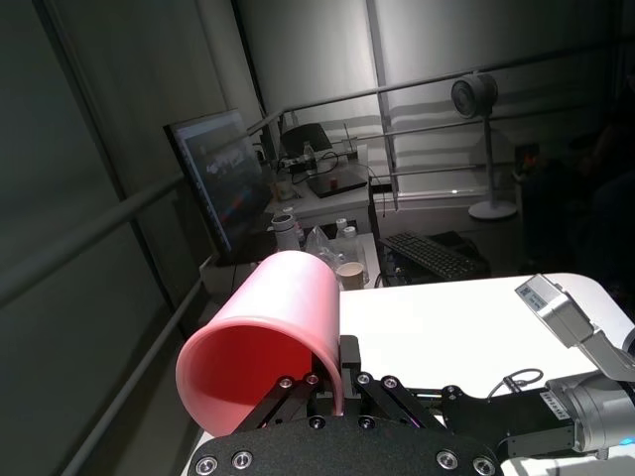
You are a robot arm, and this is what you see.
Q: Need to know the nearer one: the spot at pixel <223, 189> or the spot at pixel <517, 96>.
A: the spot at pixel <223, 189>
Q: Depth to the spot at pixel <377, 171>, please. Don't use digits.
A: three hundred fifty-two centimetres
Q: The spot at pixel <314, 49> is how far from the camera? Don't use digits.
A: three hundred twenty centimetres
Q: Quick check: how far is the spot at pixel <22, 253> from the spot at pixel <223, 189>? Don't use digits.
A: fifty centimetres
